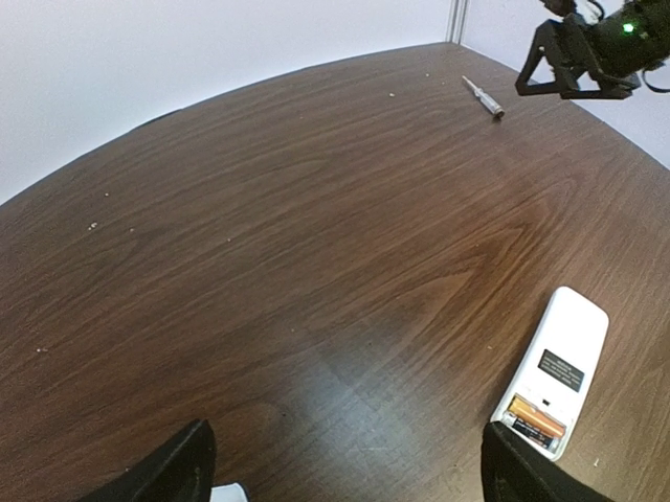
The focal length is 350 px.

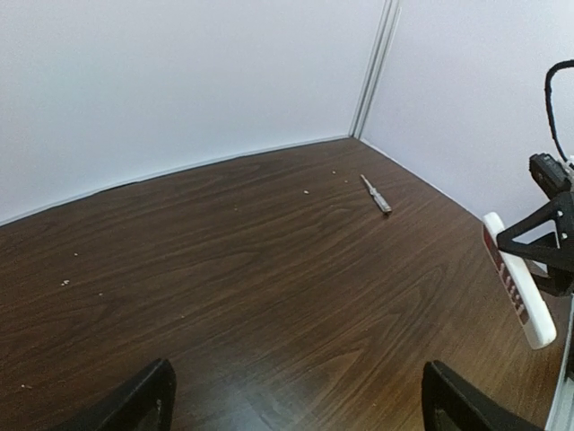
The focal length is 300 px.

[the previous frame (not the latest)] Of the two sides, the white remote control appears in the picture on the right.
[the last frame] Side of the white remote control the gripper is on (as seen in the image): left
